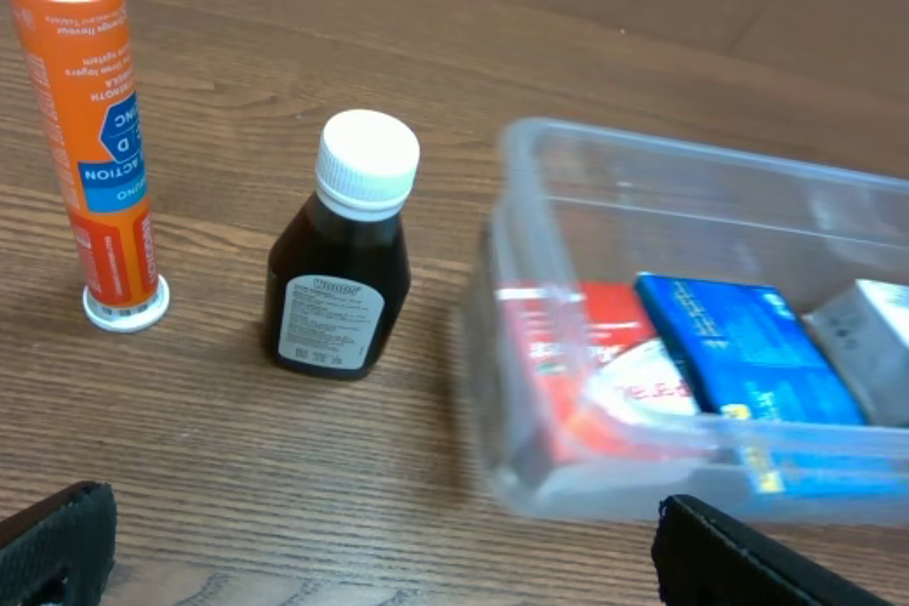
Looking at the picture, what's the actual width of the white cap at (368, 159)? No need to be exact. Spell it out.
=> three centimetres
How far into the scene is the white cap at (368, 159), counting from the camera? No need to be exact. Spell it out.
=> sixteen centimetres
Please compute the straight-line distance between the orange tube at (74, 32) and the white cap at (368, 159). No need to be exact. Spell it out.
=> eight centimetres
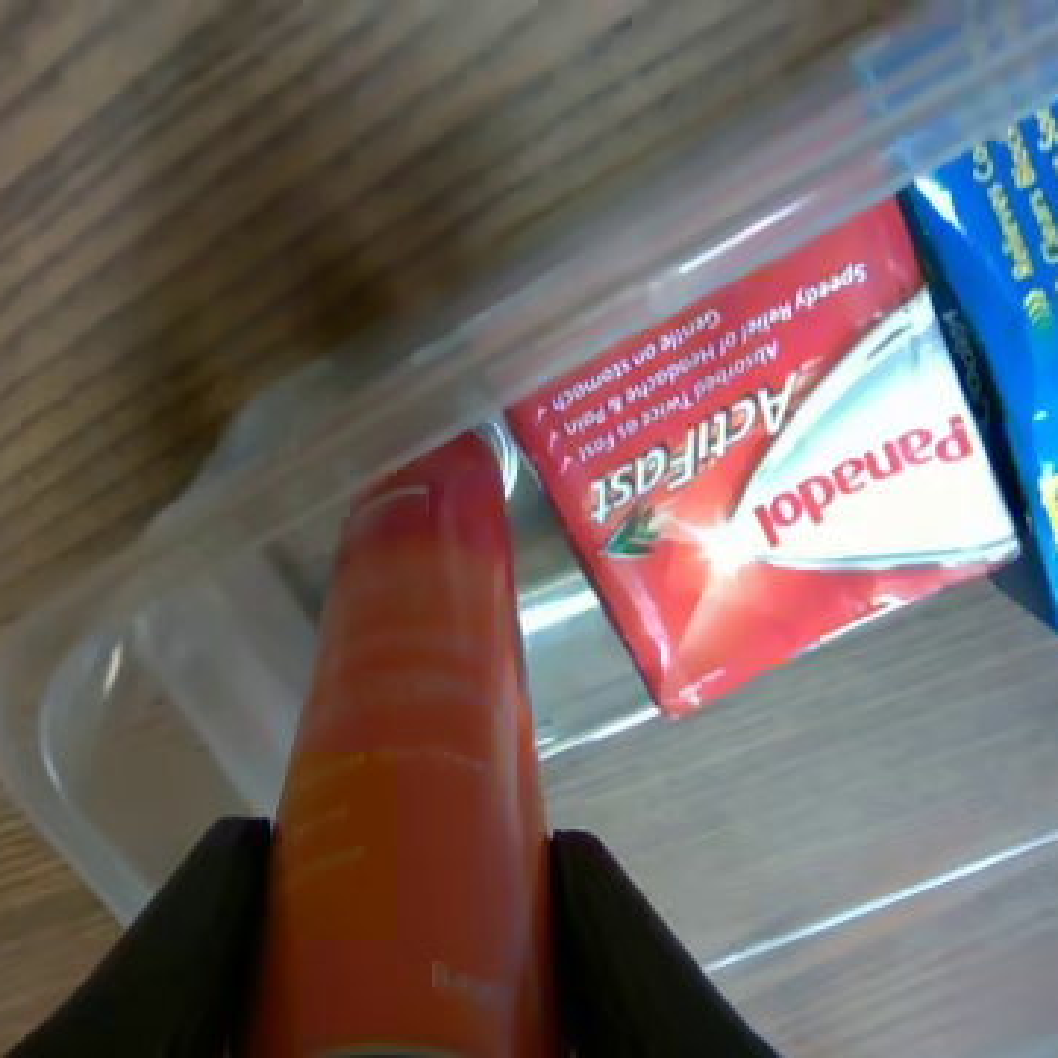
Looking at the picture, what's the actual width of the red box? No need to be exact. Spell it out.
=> seven centimetres
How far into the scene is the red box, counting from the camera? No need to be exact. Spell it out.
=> sixteen centimetres
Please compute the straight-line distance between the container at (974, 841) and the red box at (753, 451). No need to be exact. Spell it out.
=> fifteen centimetres
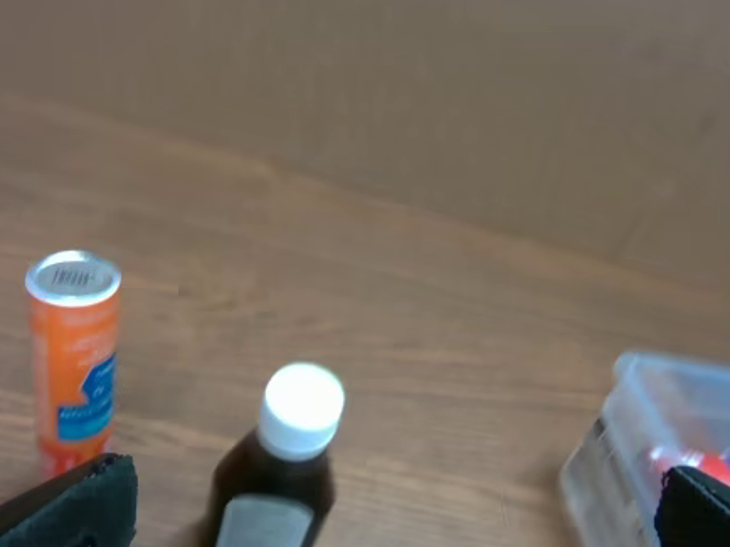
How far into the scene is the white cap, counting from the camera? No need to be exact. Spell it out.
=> twenty-one centimetres
